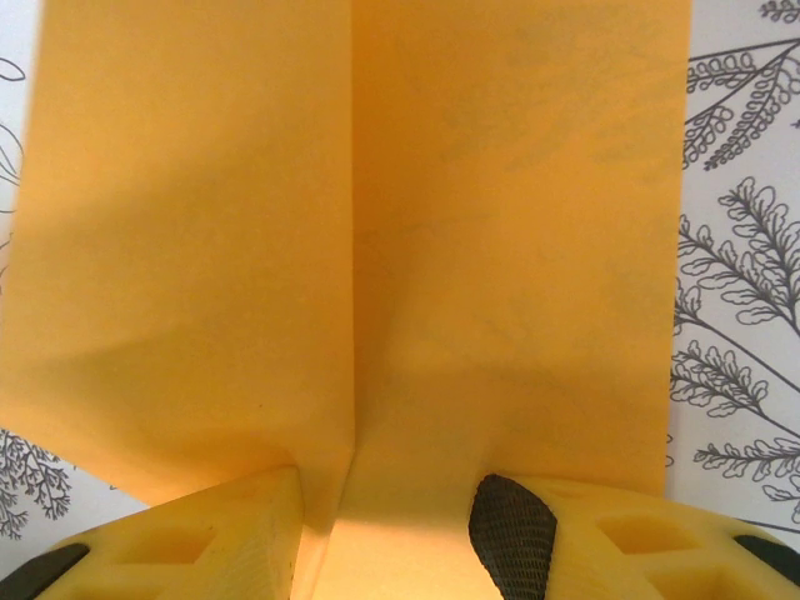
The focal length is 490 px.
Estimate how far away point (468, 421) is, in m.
0.09
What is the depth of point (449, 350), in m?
0.08
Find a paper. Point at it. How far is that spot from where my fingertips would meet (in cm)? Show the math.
Where the fingertips would meet: pixel (409, 485), depth ≈ 9.3 cm
Paper: pixel (179, 359), depth ≈ 9.1 cm
Ahead = object depth - fingertip depth = 9.1 - 9.3 = -0.2 cm
Right of the fingertips ≈ -4.3 cm
Down from the fingertips ≈ -2.4 cm
Distance = √(ahead² + right² + down²) = √((-0.2)² + (-4.3)² + (-2.4)²) = 4.9 cm
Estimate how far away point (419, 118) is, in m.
0.07
